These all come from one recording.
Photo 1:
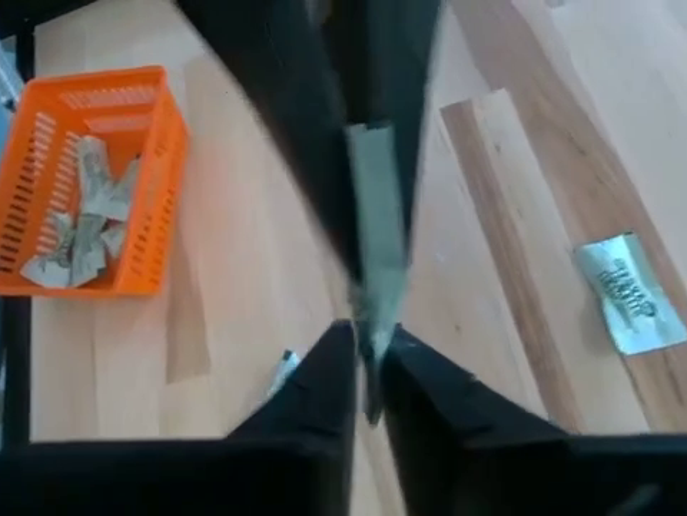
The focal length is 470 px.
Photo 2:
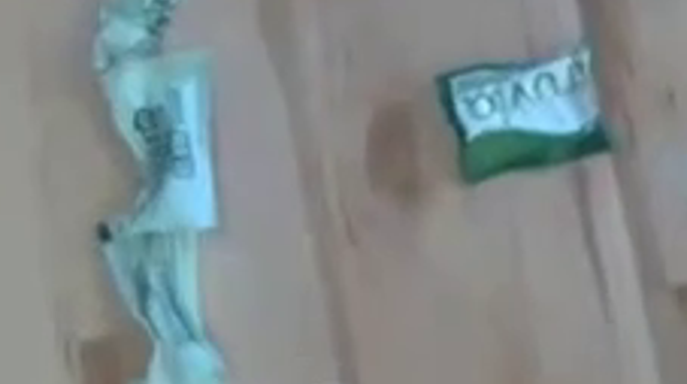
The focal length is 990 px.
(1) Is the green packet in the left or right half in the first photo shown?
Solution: Right.
